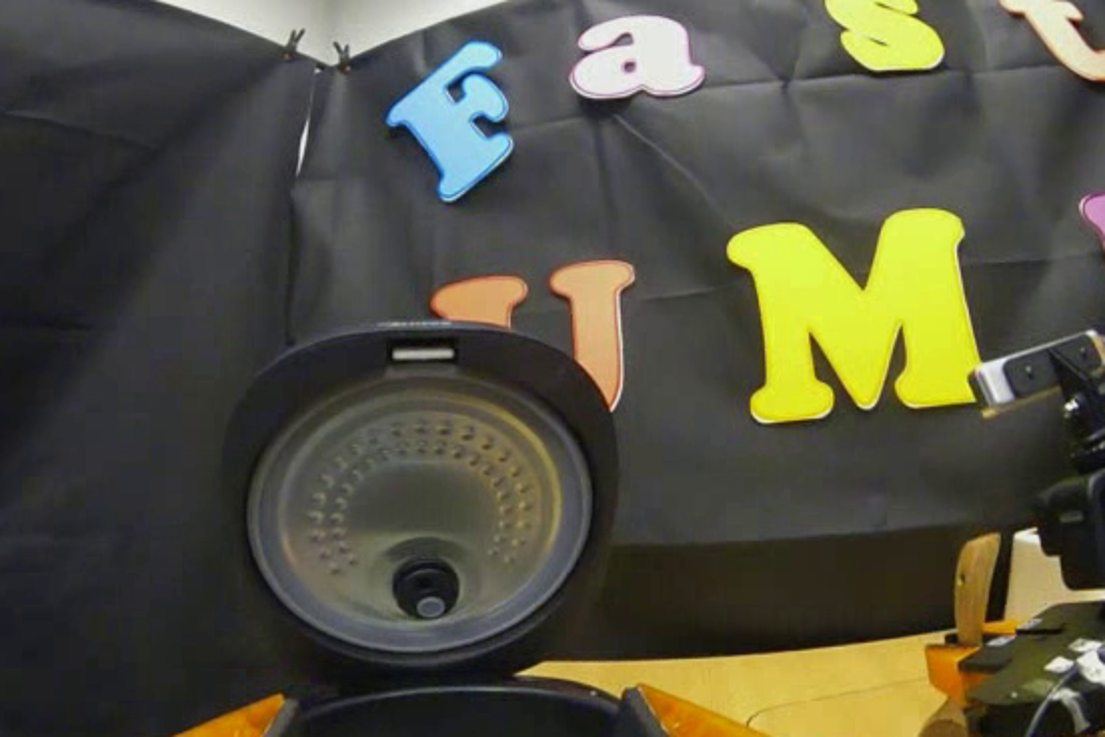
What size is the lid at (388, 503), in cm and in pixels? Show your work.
Physical size ≈ 19.6 cm
Edges: (244, 512), (611, 490)
Apparent size = √((611 - 244)² + (512 - 490)²) = 368 px
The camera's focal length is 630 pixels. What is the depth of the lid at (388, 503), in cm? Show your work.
Depth = focal length × physical size / apparent size = 630 × 19.6 / 368 = 33.6 cm
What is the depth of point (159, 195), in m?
0.826
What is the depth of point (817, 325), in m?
0.707
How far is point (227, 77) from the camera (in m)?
0.906
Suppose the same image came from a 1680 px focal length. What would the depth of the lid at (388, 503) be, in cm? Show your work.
Depth = focal length × physical size / apparent size = 1680 × 19.6 / 368 = 89.5 cm
